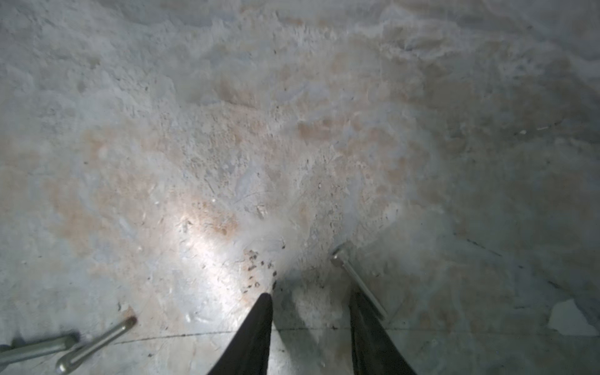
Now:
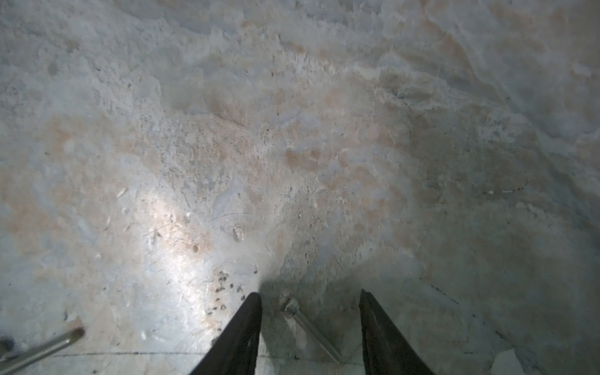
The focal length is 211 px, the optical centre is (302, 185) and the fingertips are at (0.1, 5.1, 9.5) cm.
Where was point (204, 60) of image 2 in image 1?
[209, 52]
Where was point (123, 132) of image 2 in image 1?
[146, 132]
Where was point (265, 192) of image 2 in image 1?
[283, 168]
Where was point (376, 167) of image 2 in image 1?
[391, 125]
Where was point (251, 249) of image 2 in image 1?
[276, 225]
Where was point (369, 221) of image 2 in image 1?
[392, 181]
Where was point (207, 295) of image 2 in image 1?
[241, 274]
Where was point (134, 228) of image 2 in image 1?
[167, 220]
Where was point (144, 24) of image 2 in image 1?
[152, 29]
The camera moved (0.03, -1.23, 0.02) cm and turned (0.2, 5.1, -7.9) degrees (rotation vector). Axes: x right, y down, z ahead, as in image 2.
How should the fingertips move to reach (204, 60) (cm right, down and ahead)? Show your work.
Same point in image 1: (209, 52)
Lens distortion: small
With the camera's turn undone = (209, 52) rotated by (-0.2, -5.1, 7.9) degrees = (206, 34)
Parallax in y = 34 - 60 = -26 px
Pixels from centre = 34 - 185 = -151 px
Depth = (focal length * move down - pixels from centre * move ahead) / parallax = (211 * (-1.23) - (-151) * 0.02) / (-26) = (-259.53 - (-3.02)) / (-26) = -256.51 / (-26) = 9.9 cm
Right of the camera ~ -4.6 cm
Down from the camera ~ -5.5 cm
From the fingertips = (right, down, depth) - fingertips = (-4.6, -5.5, 9.9) - (0.1, 5.1, 9.5) = (-4.7, -10.6, 0.4) cm
Is that point where the fingertips would close? no
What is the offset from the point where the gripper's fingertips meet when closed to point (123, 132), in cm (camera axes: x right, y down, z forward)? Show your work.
Same point in image 1: (146, 132)
Lens distortion: small
With the camera's turn undone = (146, 132) rotated by (-0.2, -5.1, 7.9) degrees = (125, 105)
Parallax in y = 105 - 132 = -27 px
Pixels from centre = 105 - 185 = -80 px
Depth = (focal length * move down - pixels from centre * move ahead) / parallax = (211 * (-1.23) - (-80) * 0.02) / (-27) = (-259.53 - (-1.6)) / (-27) = -257.93 / (-27) = 9.6 cm
Right of the camera = (x - centre x) * depth / focal length = (123 - 302) * 9.6 / 211 = -8.1 cm
Down from the camera = (y - centre y) * depth / focal length = (132 - 185) * 9.6 / 211 = -2.4 cm
From the fingertips = (right, down, depth) - fingertips = (-8.1, -2.4, 9.6) - (0.1, 5.1, 9.5) = (-8.2, -7.5, 0.1) cm
Is that point where the fingertips would close? no
